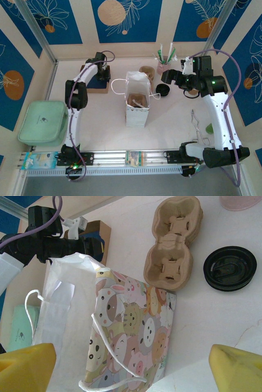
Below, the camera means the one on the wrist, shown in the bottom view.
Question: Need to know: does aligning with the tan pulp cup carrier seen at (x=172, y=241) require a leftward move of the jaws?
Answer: No

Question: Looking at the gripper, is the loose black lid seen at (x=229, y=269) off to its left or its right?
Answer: Right

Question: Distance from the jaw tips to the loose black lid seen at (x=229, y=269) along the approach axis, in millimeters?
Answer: 249 mm

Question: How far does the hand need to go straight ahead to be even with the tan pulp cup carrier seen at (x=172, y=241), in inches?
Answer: 12.0 in

